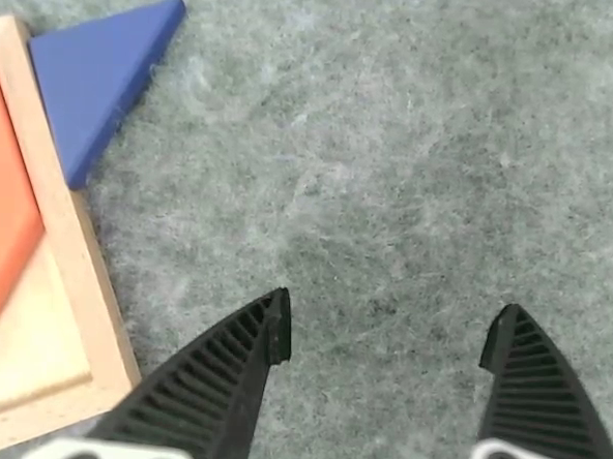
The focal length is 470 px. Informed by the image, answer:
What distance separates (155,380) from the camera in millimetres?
94

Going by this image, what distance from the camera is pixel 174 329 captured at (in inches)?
5.94

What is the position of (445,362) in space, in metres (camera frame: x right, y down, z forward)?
(0.046, 0.044, 0.155)

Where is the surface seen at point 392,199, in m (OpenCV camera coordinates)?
(0.029, -0.010, 0.157)

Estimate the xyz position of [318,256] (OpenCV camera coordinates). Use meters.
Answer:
(0.004, 0.009, 0.155)

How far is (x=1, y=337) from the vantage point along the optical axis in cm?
14.7

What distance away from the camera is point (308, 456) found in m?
0.151

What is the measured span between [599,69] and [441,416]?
5.16 inches

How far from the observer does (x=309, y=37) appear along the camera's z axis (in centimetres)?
16.0

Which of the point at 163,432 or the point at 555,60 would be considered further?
the point at 555,60

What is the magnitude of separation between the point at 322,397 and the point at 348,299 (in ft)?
0.106

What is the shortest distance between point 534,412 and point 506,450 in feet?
0.060

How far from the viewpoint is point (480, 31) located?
0.163 metres

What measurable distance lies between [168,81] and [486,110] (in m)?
0.108

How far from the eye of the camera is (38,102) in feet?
0.478

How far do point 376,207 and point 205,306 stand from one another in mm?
65

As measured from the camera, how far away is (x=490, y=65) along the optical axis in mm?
162

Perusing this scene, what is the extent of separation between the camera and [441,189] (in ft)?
0.520

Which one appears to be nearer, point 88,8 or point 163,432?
point 163,432
